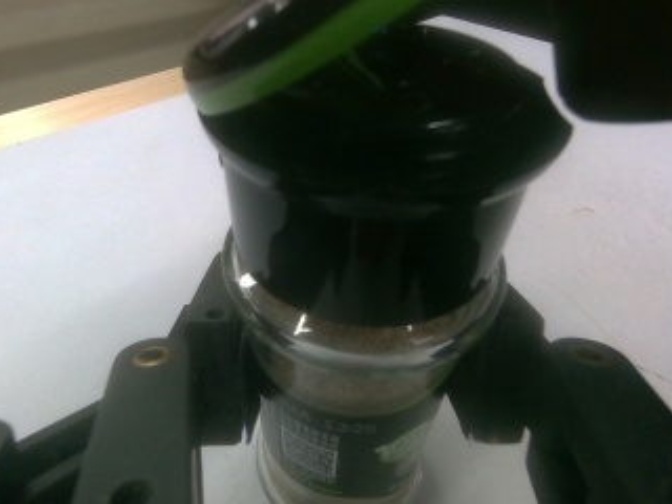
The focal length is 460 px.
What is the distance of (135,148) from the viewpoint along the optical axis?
0.245 metres

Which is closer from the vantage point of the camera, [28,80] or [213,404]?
[213,404]

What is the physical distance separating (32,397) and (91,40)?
1390mm

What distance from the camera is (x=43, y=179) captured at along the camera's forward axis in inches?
8.56

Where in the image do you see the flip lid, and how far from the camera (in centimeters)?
(297, 47), 4.6 centimeters

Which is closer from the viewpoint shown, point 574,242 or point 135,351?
point 135,351

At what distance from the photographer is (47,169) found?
8.86 inches

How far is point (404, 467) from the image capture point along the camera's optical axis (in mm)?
85

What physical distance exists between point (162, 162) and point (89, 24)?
1.258 metres

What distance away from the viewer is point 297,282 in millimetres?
59

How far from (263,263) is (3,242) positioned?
178 mm

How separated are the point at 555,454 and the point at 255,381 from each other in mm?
47

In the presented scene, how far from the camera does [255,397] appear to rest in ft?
0.259

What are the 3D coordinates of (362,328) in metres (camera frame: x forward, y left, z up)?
(0.061, -0.003, -0.010)

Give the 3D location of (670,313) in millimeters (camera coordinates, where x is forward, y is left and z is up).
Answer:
(172, -120, -22)

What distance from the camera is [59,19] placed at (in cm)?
114.0

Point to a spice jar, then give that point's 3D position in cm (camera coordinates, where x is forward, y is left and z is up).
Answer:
[360, 347], at (6.0, -0.3, -1.3)

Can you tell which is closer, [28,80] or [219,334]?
[219,334]

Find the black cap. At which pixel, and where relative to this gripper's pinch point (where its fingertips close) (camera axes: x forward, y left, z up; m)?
(381, 158), offset (-0.065, -0.004, 0.017)

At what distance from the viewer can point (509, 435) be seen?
0.076m
